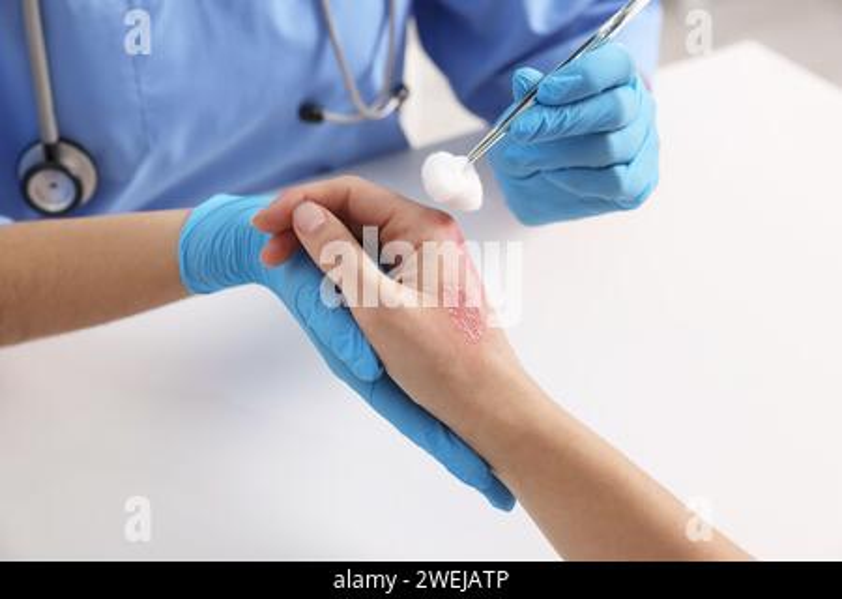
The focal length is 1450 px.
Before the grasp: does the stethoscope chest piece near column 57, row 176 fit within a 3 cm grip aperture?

no

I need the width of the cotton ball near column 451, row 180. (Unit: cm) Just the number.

3.3

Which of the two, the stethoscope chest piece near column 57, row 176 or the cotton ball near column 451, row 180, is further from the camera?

stethoscope chest piece

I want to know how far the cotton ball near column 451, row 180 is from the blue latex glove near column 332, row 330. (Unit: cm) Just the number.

9.4

